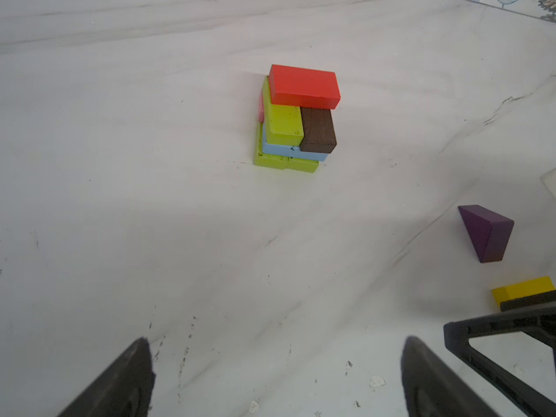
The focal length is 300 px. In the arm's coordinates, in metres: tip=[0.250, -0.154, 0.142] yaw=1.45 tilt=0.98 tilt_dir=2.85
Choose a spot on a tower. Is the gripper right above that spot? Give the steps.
Tower: pixel (297, 117)
Spot straight below the gripper: (228, 359)
Gap right in the image ≈ 0.042 m
Gap up in the image ≈ 0.173 m
Image right, in the arm's axes = (cos(yaw), sin(yaw)) = (cos(1.45), sin(1.45)) = (0.121, 0.993)
Image up, in the arm's axes = (-sin(yaw), cos(yaw)) = (-0.993, 0.121)
Move = gap right · image right + gap up · image up = 0.042 · (0.121, 0.993) + 0.173 · (-0.993, 0.121) = (-0.167, 0.063) m
Goal = tip + move = (0.250, -0.154) + (-0.167, 0.063) = (0.083, -0.091) m
Length of the move = √((-0.167)² + 0.063²) = 0.178 m
Lined up (within 0.02 m)? 0.178 ≥ 0.02, so no
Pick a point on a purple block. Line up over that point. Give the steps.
Purple block: pixel (485, 232)
Spot straight below the gripper: (228, 359)
Gap right in the image ≈ 0.241 m
Gap up in the image ≈ 0.100 m
Image right, in the arm's axes = (cos(yaw), sin(yaw)) = (cos(1.45), sin(1.45)) = (0.121, 0.993)
Image up, in the arm's axes = (-sin(yaw), cos(yaw)) = (-0.993, 0.121)
Move = gap right · image right + gap up · image up = 0.241 · (0.121, 0.993) + 0.100 · (-0.993, 0.121) = (-0.070, 0.251) m
Goal = tip + move = (0.250, -0.154) + (-0.070, 0.251) = (0.180, 0.097) m
Length of the move = √((-0.070)² + 0.251²) = 0.261 m
Lined up before the move (within 0.02 m)? 0.261 ≥ 0.02, so no
